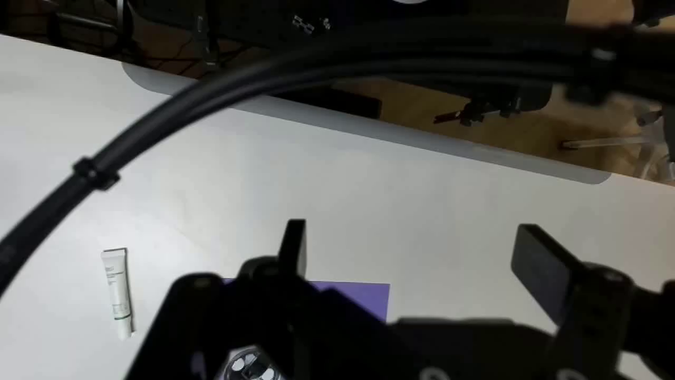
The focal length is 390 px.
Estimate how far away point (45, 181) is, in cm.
57.4
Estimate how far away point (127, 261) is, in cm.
61.9
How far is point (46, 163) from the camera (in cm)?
57.2
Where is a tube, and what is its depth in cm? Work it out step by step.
Position in the image: (117, 287)
Endpoints: (113, 249), (125, 338)
Span in the image = √((125 - 113)² + (338 - 249)²) = 90 px
True span ≈ 14.5 cm
Distance from the camera = focal length × true span / span in the image = 390 × 14.5 / 90 = 62.8 cm
